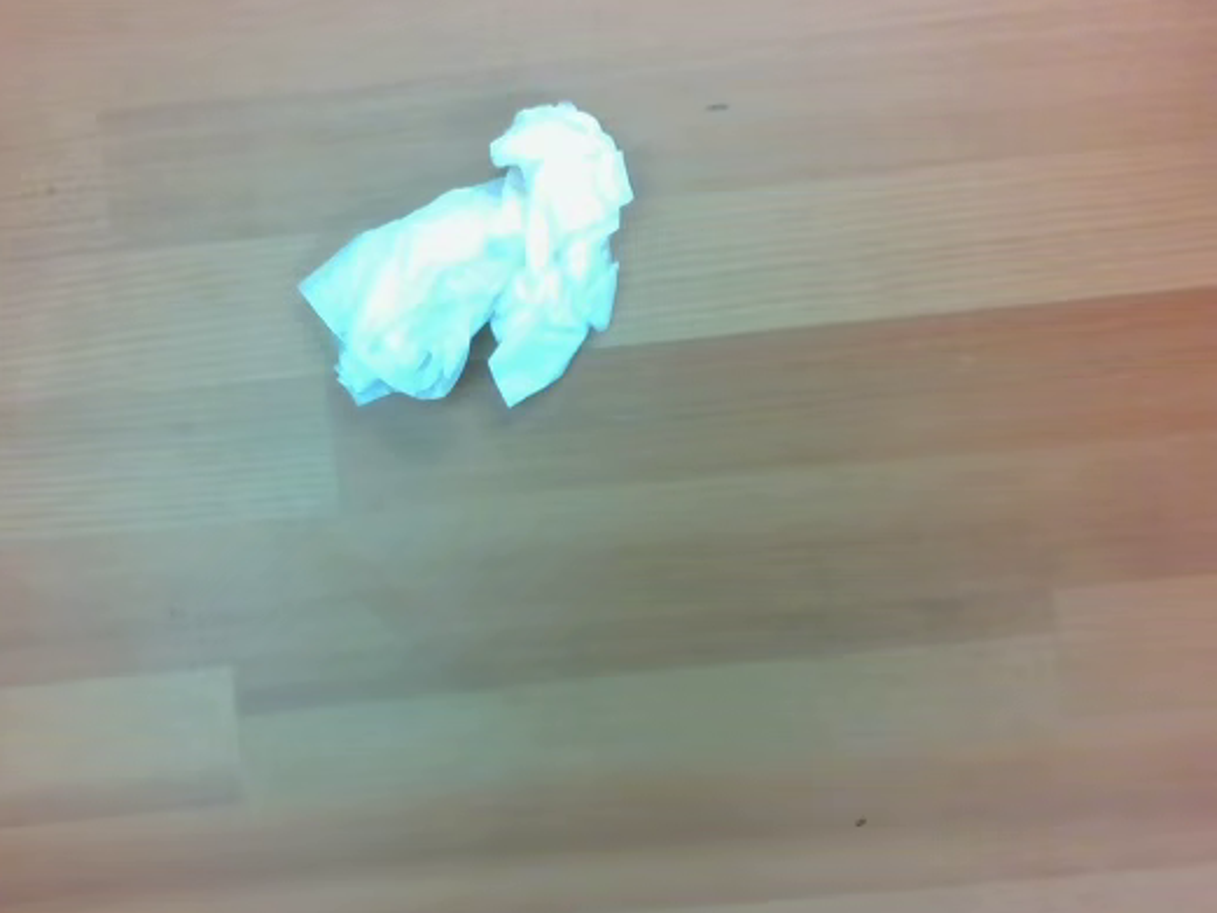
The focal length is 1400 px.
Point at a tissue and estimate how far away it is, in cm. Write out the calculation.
Position in the image: (508, 255)
Opposite edges: (349, 389), (628, 177)
Apparent size = √((628 − 349)² + (389 − 177)²) = 350 px
Physical size ≈ 10.3 cm
Distance from the camera = focal length × physical size ÷ apparent size = 1400 × 10.3 ÷ 350 = 41.2 cm
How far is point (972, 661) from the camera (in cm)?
43.1
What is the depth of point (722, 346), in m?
0.428
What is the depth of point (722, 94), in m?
0.427
